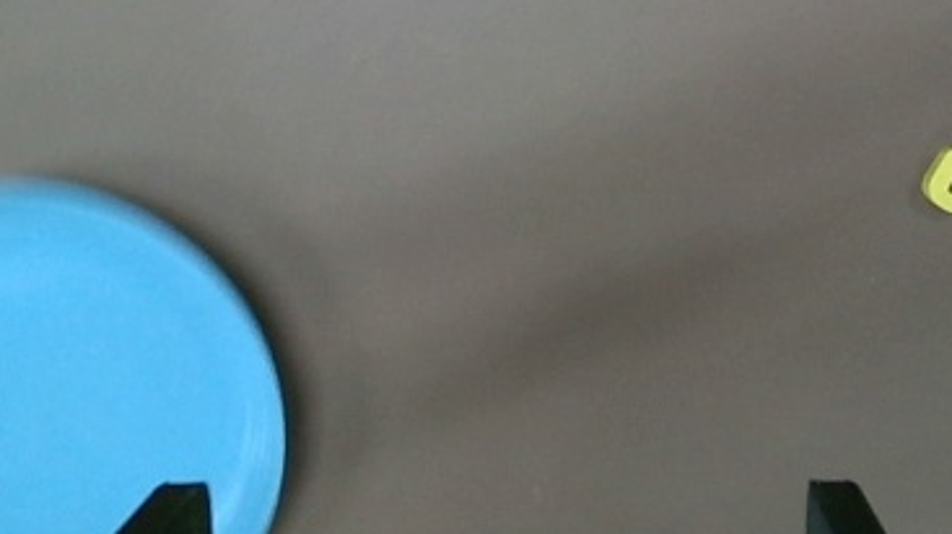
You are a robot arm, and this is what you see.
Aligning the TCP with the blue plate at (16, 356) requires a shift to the left.
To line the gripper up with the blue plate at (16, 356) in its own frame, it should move 22 cm left and 5 cm down.
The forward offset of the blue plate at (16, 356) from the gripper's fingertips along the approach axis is 23 cm.
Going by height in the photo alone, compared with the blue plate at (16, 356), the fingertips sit lower.
